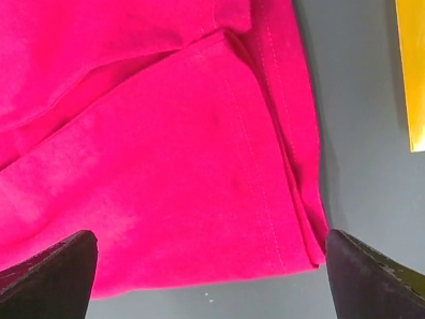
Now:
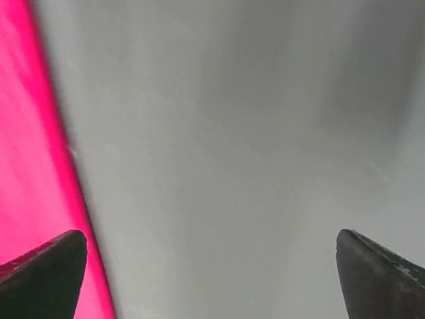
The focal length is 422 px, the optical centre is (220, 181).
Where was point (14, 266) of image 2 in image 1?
on the gripper
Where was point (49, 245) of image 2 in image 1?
on the gripper
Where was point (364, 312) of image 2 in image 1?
on the gripper
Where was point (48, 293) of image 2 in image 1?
on the gripper
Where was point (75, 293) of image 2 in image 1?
on the gripper
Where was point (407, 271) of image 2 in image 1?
on the gripper
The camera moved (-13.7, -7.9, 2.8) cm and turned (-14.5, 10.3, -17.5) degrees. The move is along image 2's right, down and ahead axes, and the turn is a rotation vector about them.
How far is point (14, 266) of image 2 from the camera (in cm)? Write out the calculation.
Same point in image 1: it moves with the camera, so can't triangulate
Estimated depth: about 10.6 cm
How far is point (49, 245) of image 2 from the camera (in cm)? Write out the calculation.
Same point in image 1: it moves with the camera, so can't triangulate
Estimated depth: about 12.4 cm
